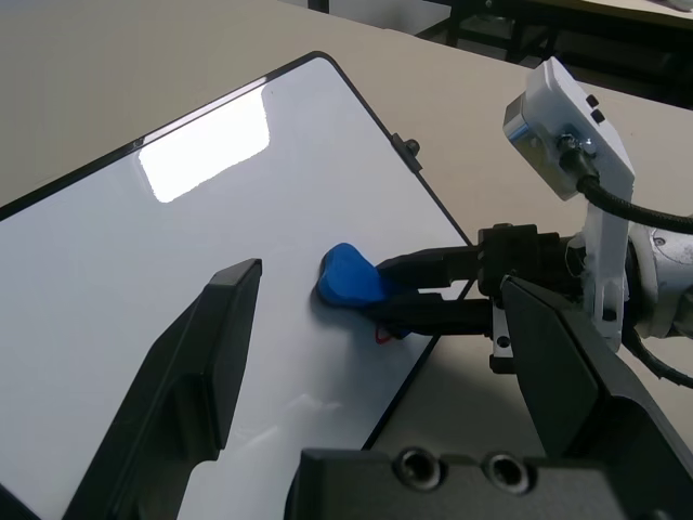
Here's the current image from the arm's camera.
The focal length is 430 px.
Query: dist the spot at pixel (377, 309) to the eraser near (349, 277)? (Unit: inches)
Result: 1.1 in
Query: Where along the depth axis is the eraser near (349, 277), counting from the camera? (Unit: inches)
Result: 11.2 in
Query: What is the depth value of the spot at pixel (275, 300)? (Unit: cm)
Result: 26.8 cm
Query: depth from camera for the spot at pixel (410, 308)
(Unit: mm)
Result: 272 mm
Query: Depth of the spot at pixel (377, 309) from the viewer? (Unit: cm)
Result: 28.6 cm
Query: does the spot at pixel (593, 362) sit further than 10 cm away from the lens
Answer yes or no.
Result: no
